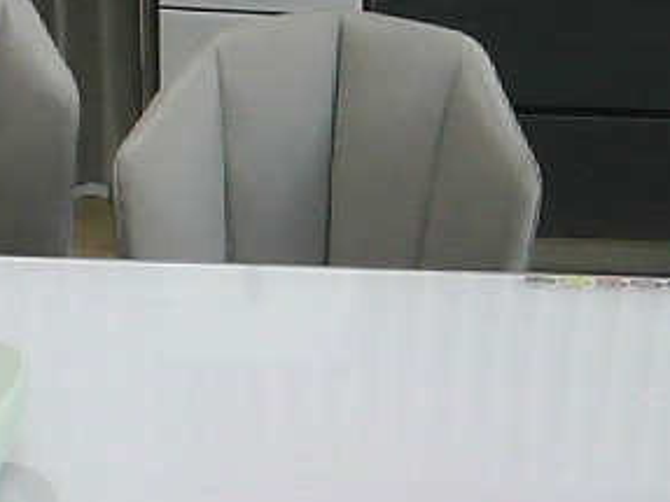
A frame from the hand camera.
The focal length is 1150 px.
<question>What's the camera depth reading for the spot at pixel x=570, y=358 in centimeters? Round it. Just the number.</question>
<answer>75</answer>
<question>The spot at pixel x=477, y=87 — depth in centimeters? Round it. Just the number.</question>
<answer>132</answer>
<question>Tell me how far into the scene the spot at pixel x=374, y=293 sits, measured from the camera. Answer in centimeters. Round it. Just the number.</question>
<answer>87</answer>
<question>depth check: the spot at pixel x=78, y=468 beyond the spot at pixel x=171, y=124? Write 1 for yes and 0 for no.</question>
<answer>0</answer>
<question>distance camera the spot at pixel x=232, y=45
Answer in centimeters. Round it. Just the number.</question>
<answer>137</answer>
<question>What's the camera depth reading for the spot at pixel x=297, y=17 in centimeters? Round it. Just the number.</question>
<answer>141</answer>
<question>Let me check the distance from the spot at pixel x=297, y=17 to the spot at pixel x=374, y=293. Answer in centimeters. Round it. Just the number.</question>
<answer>63</answer>
